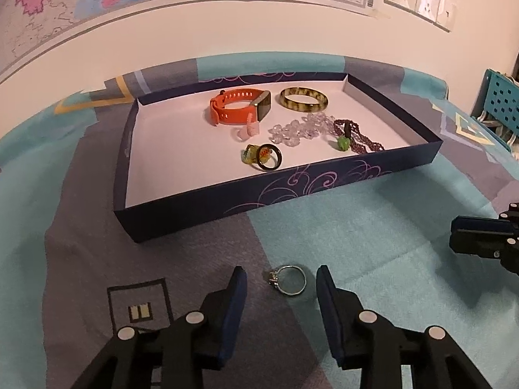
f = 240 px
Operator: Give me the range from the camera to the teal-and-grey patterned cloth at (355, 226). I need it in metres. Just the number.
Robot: 0.160
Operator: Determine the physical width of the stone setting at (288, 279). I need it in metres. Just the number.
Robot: 0.021
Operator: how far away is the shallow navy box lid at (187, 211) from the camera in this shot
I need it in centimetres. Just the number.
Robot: 13.5
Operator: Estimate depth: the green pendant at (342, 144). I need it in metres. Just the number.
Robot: 0.209
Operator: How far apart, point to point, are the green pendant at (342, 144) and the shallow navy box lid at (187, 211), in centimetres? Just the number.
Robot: 15.0
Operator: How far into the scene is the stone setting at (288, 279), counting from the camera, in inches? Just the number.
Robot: 5.2
